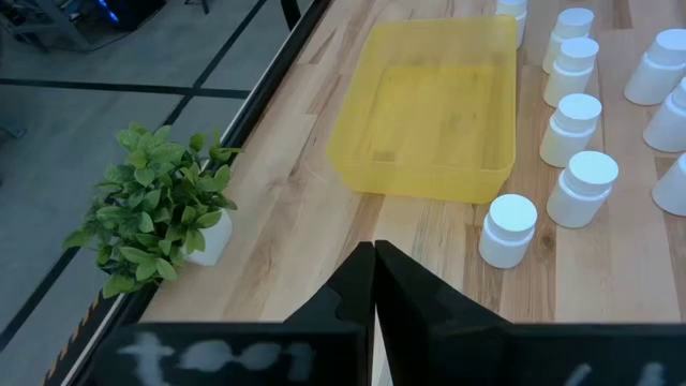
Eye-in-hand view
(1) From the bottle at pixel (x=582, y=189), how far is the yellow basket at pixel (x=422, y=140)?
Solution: Roughly 18.8cm
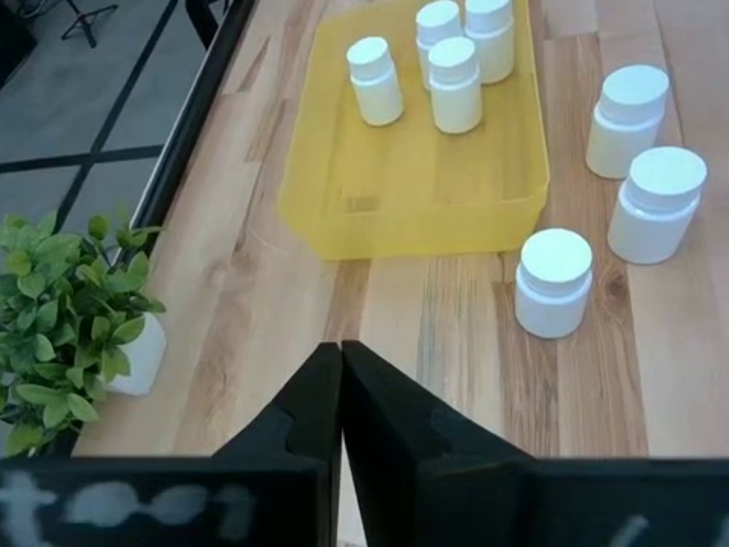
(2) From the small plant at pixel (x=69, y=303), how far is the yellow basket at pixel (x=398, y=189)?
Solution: Roughly 27.4cm
